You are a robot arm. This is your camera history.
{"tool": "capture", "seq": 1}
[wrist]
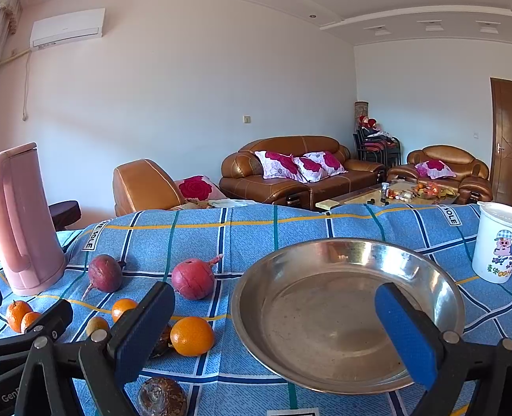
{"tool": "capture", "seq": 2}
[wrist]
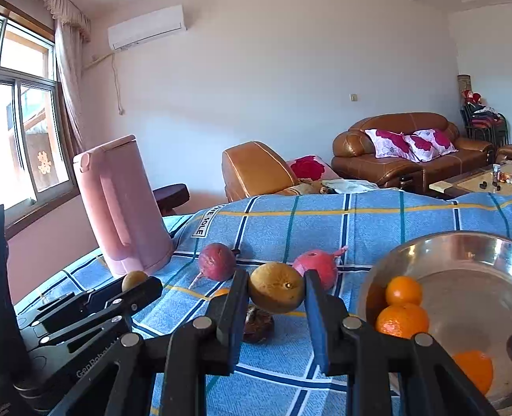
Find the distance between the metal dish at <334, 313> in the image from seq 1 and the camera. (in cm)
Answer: About 23.1 centimeters.
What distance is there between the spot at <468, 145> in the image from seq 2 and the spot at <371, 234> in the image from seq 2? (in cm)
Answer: About 327.8 centimeters.
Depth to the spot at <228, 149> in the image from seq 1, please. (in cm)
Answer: About 277.0 centimeters.
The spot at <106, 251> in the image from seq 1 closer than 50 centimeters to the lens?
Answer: Yes.
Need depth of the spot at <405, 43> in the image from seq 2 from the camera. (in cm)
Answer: About 235.3 centimeters.
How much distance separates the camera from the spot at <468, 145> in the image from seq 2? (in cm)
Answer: About 213.4 centimeters.
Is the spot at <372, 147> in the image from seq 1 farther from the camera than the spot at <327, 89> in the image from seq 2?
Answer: Yes.
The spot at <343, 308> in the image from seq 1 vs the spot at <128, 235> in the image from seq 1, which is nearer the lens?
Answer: The spot at <343, 308> in the image from seq 1.
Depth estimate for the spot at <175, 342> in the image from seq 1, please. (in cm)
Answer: About 17.9 centimeters.
